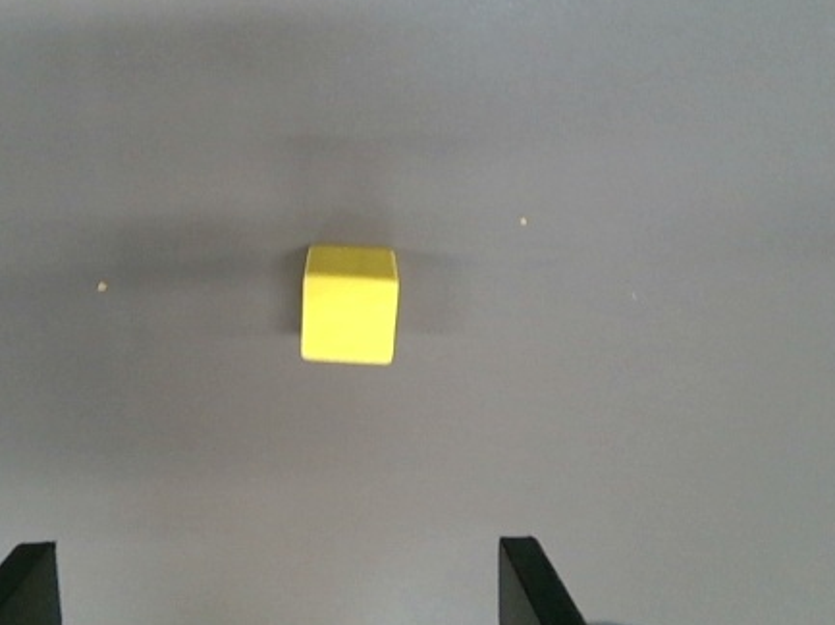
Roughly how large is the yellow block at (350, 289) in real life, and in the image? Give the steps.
Actual span ≈ 6.4 cm
Edges: (348, 361), (352, 247)
Span in the image = sqrt((352 - 348)^2 + (361 - 247)^2) = 114 px
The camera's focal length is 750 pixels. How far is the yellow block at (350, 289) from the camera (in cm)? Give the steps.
Distance from the camera = focal length * actual span / span in the image = 750 * 6.4 / 114 = 42.1 cm
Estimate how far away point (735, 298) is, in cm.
43.3
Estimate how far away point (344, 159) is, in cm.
41.1
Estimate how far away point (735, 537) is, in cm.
50.0
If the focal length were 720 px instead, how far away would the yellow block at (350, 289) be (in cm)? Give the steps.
Distance from the camera = focal length * actual span / span in the image = 720 * 6.4 / 114 = 40.4 cm
